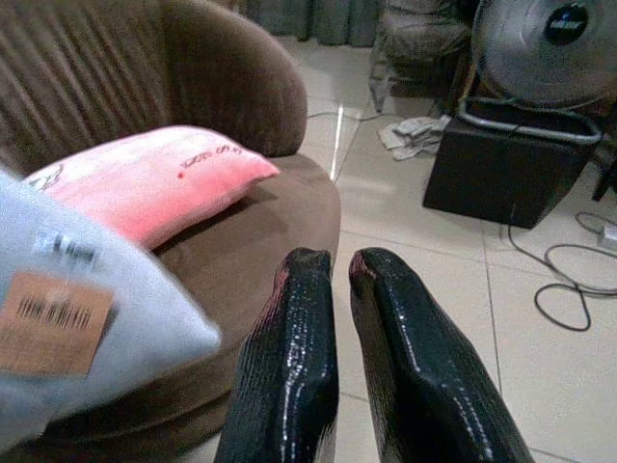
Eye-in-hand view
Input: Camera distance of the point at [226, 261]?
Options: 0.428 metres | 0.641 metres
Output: 0.641 metres
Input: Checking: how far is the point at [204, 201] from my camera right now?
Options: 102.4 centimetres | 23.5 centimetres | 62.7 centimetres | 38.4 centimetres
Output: 62.7 centimetres
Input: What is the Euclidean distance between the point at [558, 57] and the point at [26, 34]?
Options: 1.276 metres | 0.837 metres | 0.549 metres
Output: 1.276 metres
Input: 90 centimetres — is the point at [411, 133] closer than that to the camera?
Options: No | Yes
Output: No
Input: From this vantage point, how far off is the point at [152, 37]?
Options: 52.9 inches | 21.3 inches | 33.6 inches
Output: 33.6 inches
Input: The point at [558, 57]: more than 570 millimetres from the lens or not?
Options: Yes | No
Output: Yes
